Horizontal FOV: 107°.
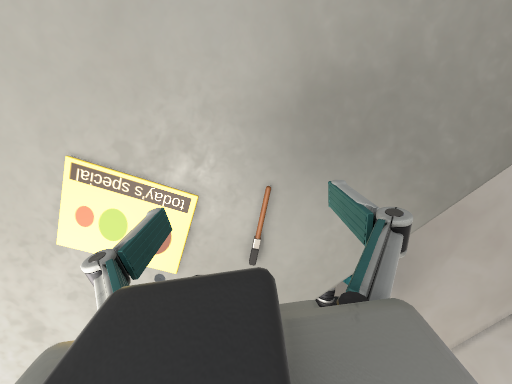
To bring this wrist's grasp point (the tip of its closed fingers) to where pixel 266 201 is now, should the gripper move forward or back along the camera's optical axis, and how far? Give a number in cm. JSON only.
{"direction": "forward", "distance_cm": 23.2}

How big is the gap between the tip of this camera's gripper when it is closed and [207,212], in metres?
0.264

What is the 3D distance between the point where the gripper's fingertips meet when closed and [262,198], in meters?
0.243

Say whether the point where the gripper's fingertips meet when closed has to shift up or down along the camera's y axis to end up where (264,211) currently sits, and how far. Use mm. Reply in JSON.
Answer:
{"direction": "down", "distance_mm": 29}

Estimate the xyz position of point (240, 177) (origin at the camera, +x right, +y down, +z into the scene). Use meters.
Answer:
(-0.032, -0.030, 0.400)

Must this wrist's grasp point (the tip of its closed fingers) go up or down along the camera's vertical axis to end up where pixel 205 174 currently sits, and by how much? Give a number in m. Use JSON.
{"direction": "up", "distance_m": 0.049}

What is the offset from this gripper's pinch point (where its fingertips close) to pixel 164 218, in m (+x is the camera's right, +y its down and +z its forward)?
(-0.072, 0.010, -0.006)

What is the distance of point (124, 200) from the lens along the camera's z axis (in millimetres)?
393

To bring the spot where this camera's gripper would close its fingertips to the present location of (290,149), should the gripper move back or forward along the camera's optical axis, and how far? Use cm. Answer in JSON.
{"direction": "forward", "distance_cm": 21.8}

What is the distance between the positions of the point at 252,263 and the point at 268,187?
6.98 inches

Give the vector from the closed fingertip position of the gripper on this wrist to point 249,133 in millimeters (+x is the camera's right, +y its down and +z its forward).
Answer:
(-5, -128, 206)

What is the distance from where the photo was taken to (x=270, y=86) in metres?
0.358

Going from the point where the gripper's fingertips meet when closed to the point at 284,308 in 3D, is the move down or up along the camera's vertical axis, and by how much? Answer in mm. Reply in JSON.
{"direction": "down", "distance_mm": 21}

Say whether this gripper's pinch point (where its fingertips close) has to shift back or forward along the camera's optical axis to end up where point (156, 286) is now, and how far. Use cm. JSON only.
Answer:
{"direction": "back", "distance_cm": 13.7}

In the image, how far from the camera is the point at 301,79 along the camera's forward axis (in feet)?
1.173

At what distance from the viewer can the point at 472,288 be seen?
1.463 metres

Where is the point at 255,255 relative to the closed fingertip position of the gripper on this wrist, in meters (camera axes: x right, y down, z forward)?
(0.007, 0.129, 0.256)

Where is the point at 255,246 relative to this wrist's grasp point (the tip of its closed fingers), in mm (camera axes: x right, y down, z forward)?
(7, 108, 253)
